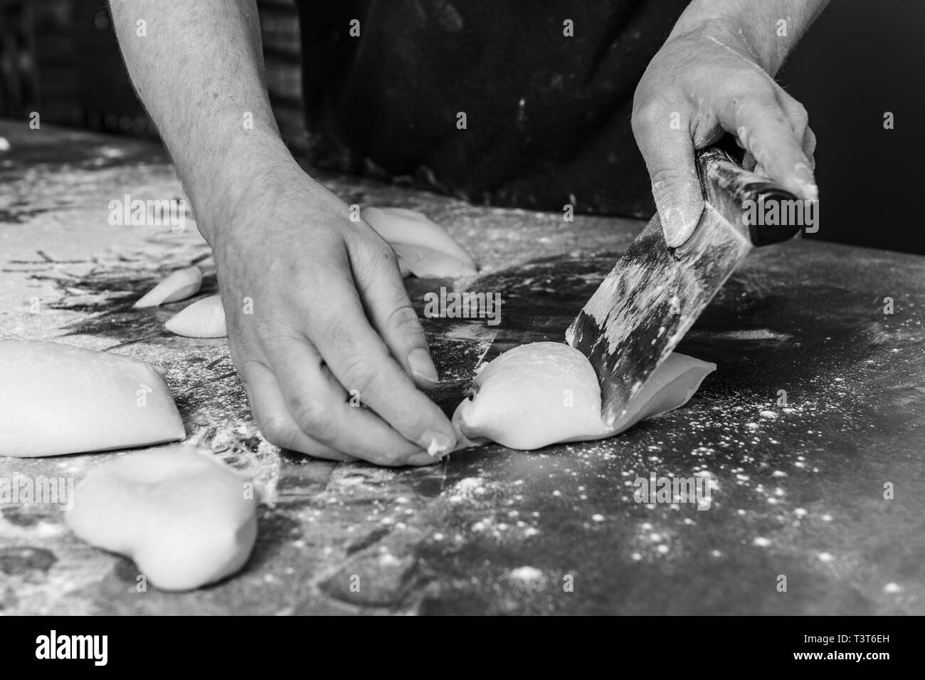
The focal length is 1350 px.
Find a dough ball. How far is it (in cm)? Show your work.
Location: (561, 398)
Endpoints: (456, 409), (715, 367)
Span in the image = √((715 - 456)² + (409 - 367)²) = 262 px
True span ≈ 12.9 cm
Depth = focal length × true span / span in the image = 1350 × 12.9 / 262 = 66.5 cm
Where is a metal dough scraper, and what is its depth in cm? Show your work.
Location: (671, 280)
Endpoints: (598, 377), (757, 175)
Span in the image = √((757 - 598)² + (377 - 175)²) = 257 px
True span ≈ 12.7 cm
Depth = focal length × true span / span in the image = 1350 × 12.7 / 257 = 66.7 cm
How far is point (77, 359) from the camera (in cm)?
68.8
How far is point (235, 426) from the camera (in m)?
0.681
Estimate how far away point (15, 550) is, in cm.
58.3
